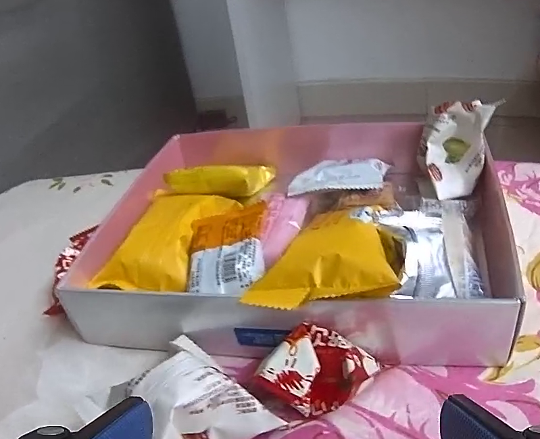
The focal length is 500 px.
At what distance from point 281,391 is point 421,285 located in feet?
0.283

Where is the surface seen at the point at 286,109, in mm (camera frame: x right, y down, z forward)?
(36, -256, 1159)

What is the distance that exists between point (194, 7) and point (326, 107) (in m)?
0.421

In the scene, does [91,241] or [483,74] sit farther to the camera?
[483,74]

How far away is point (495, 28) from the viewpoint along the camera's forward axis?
107.6cm

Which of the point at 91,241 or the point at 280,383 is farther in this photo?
the point at 91,241

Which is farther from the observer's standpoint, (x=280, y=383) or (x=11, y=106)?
(x=11, y=106)

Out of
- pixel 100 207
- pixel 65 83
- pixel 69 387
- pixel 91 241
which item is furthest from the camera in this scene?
pixel 65 83

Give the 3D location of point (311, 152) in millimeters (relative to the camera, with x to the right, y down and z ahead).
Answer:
(33, -54, 402)

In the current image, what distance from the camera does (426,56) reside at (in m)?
1.163

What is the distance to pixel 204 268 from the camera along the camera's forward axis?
0.912ft

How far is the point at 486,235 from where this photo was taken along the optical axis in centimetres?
28.0

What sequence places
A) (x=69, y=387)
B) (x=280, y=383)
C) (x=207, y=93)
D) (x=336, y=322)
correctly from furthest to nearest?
(x=207, y=93)
(x=69, y=387)
(x=336, y=322)
(x=280, y=383)

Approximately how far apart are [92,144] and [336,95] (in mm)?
665

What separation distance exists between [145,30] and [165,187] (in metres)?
0.727

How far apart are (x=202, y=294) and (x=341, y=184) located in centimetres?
12.6

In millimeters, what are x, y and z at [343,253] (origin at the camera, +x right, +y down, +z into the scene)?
(34, 16, 229)

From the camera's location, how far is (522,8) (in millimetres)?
1024

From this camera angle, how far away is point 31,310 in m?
0.332

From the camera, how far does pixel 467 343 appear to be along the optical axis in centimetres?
22.3

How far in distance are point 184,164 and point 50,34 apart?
1.503ft

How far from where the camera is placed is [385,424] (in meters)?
0.214

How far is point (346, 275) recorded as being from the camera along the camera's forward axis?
22.4 cm
